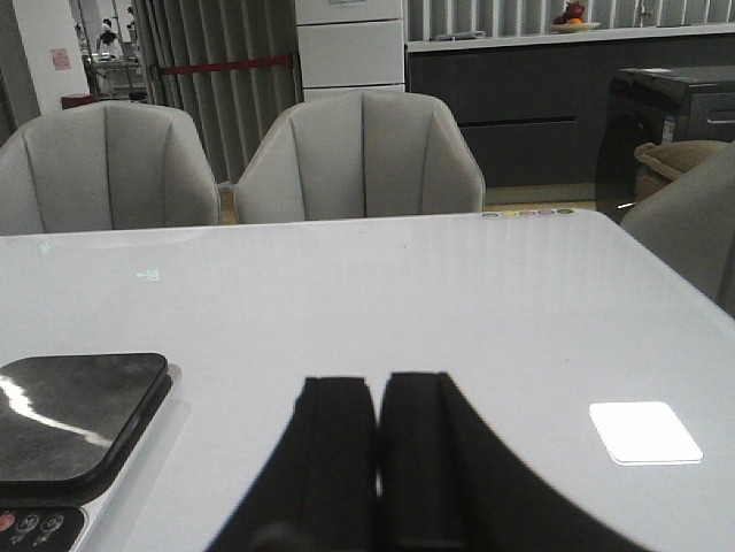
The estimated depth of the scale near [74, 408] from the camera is 39.5cm.
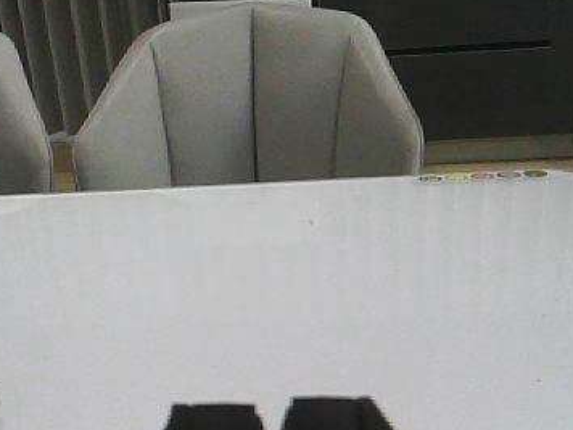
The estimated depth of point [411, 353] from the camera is 53.2cm.
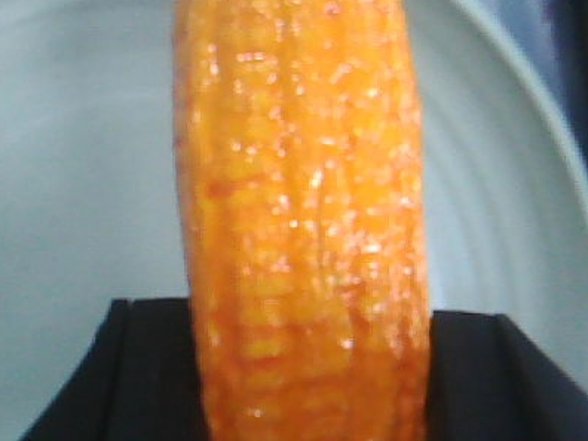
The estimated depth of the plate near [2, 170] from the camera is 16.3cm.
